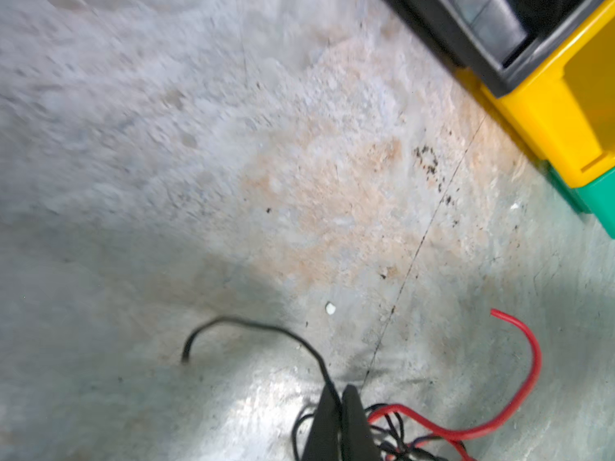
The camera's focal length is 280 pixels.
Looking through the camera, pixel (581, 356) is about 27.3 cm away.
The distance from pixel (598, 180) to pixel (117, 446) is 31.8 cm.
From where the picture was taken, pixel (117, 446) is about 9.4 cm away.
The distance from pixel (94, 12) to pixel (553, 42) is 19.5 cm.
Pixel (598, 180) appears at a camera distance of 19.2 cm.
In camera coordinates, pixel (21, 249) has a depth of 8.6 cm.
